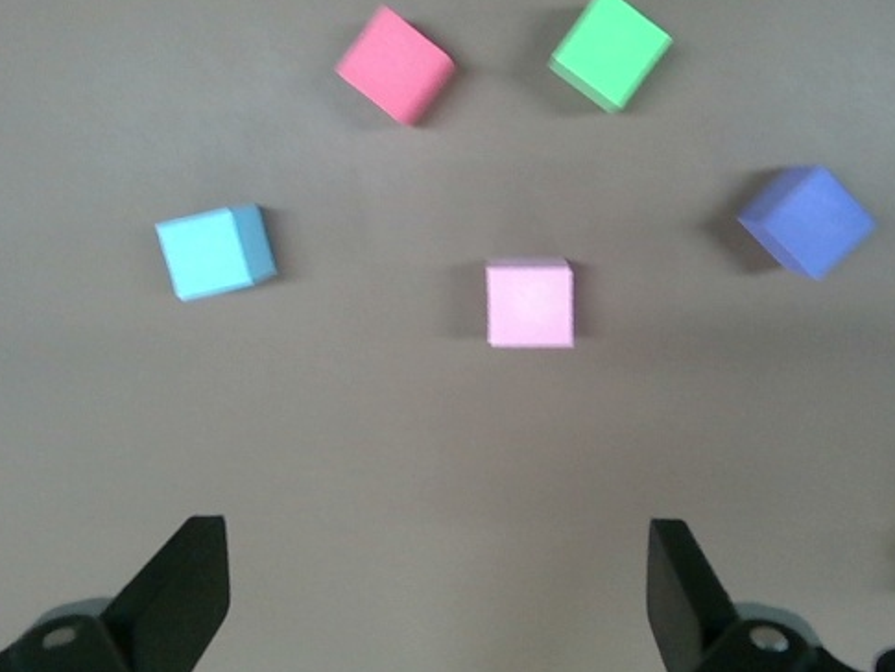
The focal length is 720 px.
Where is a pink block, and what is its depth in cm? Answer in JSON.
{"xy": [530, 301], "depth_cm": 54.4}
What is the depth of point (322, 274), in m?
0.606
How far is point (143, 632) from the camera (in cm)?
11.6
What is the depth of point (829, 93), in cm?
56.7
